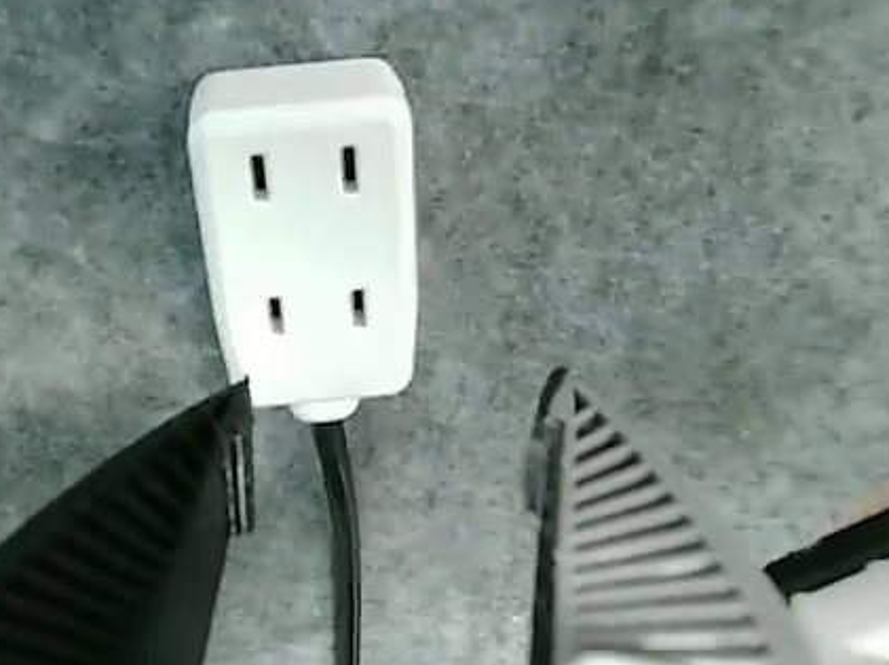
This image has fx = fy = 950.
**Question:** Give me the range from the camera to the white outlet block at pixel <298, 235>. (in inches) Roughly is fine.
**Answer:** 5 inches

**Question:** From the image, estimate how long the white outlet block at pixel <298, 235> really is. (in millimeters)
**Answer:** 57 millimeters

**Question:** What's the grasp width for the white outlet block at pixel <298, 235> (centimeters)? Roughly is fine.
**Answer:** 3 centimeters

